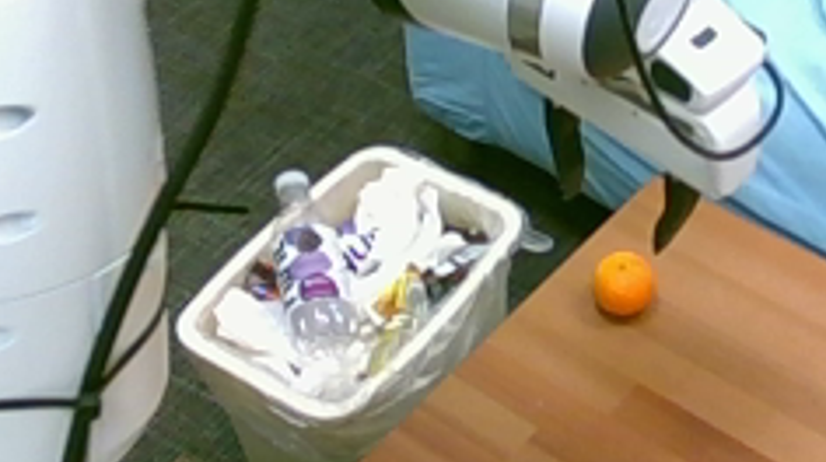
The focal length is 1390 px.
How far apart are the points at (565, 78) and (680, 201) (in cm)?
12.1
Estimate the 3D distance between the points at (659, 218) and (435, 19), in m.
0.268
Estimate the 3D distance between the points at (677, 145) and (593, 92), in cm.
7.8
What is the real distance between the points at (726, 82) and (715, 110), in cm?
2.1
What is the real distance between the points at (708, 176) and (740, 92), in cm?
6.1
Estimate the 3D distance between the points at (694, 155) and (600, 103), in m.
0.087
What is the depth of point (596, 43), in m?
0.779
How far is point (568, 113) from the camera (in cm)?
102.8
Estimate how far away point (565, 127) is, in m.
1.041
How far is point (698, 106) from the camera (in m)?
0.882
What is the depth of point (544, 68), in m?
1.006
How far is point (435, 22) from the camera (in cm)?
82.9
